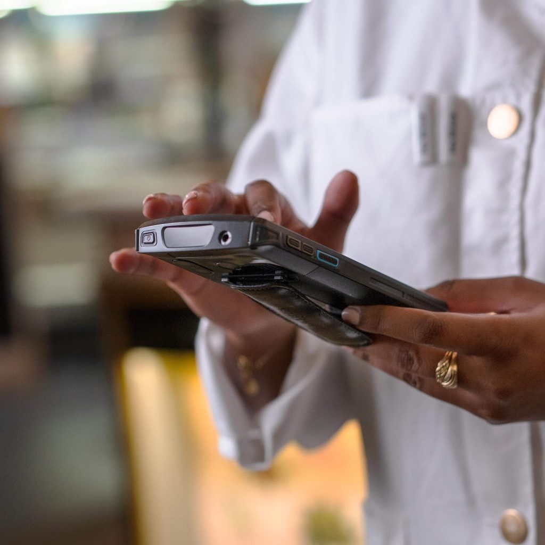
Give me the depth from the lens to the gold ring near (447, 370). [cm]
54.8 cm
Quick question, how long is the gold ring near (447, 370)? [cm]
2.0 cm
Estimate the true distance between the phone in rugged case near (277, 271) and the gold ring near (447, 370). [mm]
119 mm
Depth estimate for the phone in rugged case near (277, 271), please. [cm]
49.2 cm
